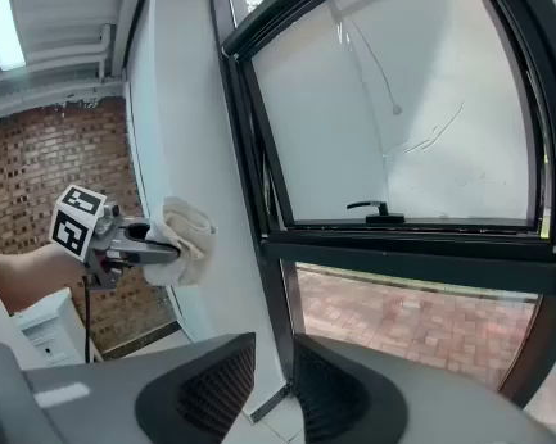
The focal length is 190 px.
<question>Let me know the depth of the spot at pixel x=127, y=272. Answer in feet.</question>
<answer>4.3 ft</answer>
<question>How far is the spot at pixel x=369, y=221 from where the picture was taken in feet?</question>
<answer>1.7 ft</answer>
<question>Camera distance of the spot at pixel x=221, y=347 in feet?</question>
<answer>0.3 ft</answer>
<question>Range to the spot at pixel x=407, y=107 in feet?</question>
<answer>1.3 ft</answer>
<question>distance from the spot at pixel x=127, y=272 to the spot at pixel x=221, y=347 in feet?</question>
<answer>5.8 ft</answer>
